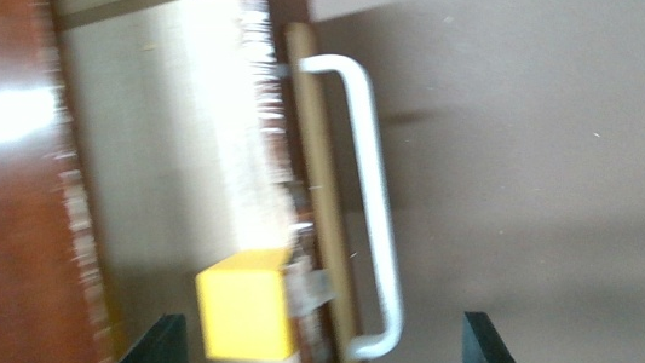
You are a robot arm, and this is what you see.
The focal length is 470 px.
**Question:** Identify the one nearer the gripper fingertips: the yellow block or the handle.
**Answer:** the yellow block

